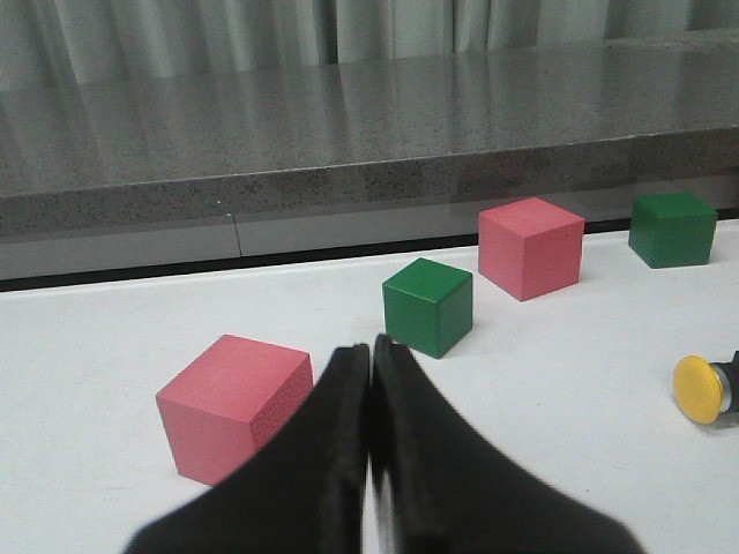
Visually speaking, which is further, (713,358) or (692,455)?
(713,358)

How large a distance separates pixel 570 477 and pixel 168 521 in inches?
11.68

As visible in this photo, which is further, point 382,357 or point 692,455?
point 692,455

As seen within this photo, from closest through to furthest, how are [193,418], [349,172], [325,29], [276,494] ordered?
[276,494] < [193,418] < [349,172] < [325,29]

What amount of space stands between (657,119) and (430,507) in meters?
0.58

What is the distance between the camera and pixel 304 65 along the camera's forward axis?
1.09 m

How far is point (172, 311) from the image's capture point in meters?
0.49

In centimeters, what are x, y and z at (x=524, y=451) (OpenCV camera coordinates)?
(8.9, 11.5, 32.7)

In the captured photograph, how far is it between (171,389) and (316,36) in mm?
875

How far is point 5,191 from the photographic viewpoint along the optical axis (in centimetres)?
51.0

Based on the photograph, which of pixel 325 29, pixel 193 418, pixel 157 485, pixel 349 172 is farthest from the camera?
pixel 325 29

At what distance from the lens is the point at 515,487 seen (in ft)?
0.22

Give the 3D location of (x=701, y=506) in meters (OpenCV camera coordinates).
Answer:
(0.167, 0.128, 0.287)

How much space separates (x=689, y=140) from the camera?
20.36 inches

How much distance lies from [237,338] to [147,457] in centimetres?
9.0

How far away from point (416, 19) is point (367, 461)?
105.9 cm

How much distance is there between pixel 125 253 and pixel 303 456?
0.51 metres

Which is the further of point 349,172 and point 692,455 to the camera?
point 349,172

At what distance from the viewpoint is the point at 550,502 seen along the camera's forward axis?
0.209ft

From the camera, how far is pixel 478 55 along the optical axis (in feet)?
3.35

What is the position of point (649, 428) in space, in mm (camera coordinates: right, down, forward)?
(164, 104, 336)

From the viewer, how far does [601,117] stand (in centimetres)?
58.0

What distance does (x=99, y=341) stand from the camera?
0.46 meters
